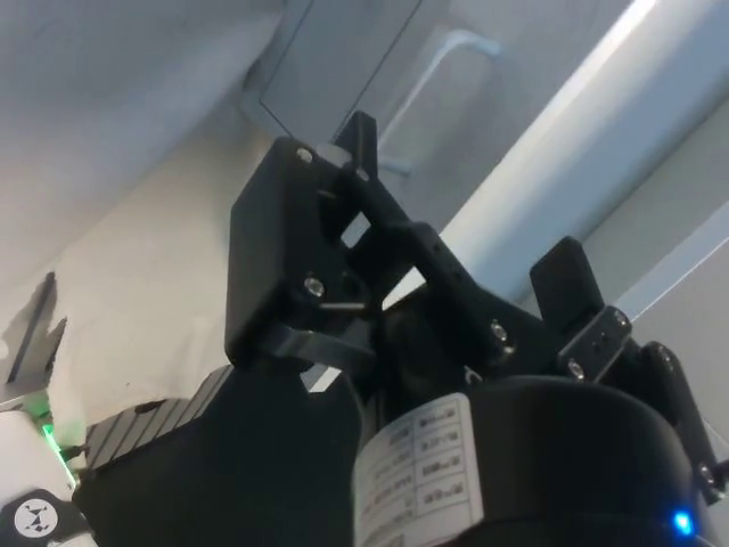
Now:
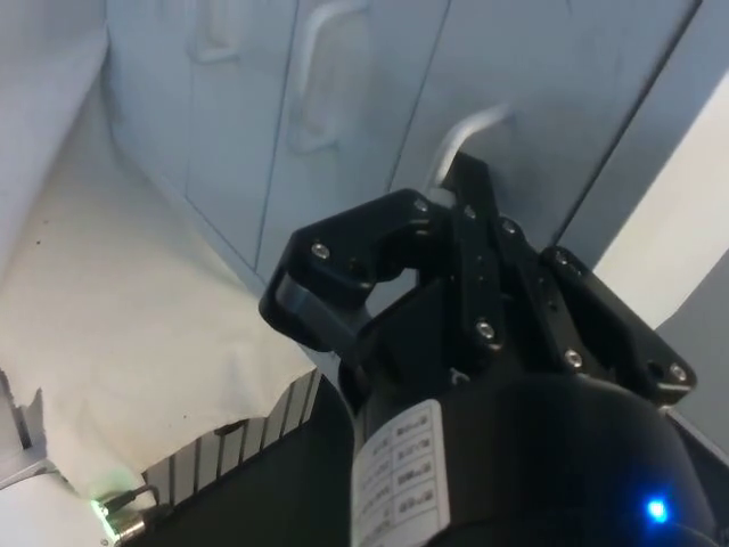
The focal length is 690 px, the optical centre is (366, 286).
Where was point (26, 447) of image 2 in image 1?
[10, 381]
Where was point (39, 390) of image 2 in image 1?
[64, 319]
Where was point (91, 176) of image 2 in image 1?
[206, 130]
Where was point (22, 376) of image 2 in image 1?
[63, 301]
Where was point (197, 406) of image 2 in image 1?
[142, 375]
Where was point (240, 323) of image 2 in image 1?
[214, 299]
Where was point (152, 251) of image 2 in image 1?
[202, 210]
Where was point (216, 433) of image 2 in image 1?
[136, 410]
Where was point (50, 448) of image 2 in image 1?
[52, 379]
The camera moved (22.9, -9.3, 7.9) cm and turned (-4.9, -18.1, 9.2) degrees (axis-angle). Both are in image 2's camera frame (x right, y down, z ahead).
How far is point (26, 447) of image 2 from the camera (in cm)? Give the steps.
Same point in image 1: (10, 381)
Lens distortion: small
Without the rotation = (10, 381) rotated by (4.9, 18.1, -9.2) degrees = (268, 348)
Shift in x = 268 - 26 = 242 px
Pixels from centre = 268 - 366 = -98 px
Depth = (focal length * move right - pixels from centre * move ahead) / shift = (690 * 22.9 - (-98) * 7.9) / 242 = (15801 - (-774.2)) / 242 = 16575.2 / 242 = 68.5 cm
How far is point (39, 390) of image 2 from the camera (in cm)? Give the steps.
Same point in image 1: (64, 319)
Lens distortion: small
Without the rotation = (64, 319) rotated by (4.9, 18.1, -9.2) degrees = (302, 287)
Shift in x = 302 - 39 = 263 px
Pixels from centre = 302 - 366 = -64 px
Depth = (focal length * move right - pixels from centre * move ahead) / shift = (690 * 22.9 - (-64) * 7.9) / 263 = (15801 - (-505.6)) / 263 = 16306.6 / 263 = 62.0 cm
